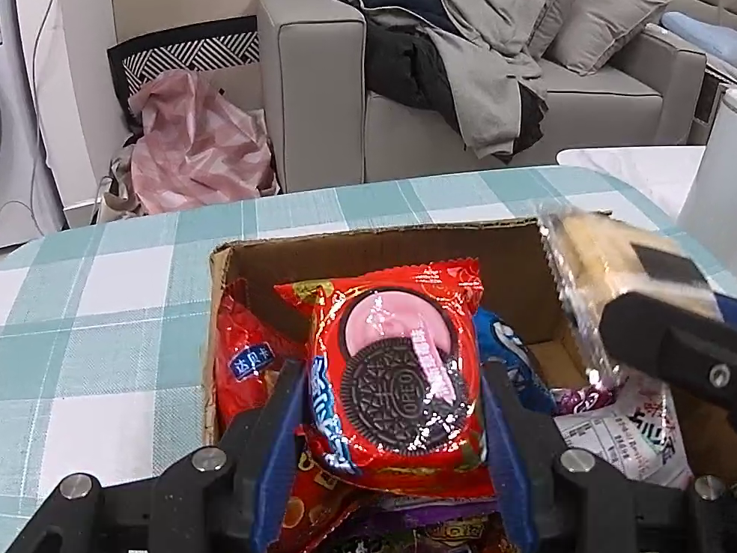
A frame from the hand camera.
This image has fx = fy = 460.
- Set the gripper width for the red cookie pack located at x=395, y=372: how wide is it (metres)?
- about 0.044 m
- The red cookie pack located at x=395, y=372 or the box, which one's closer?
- the red cookie pack
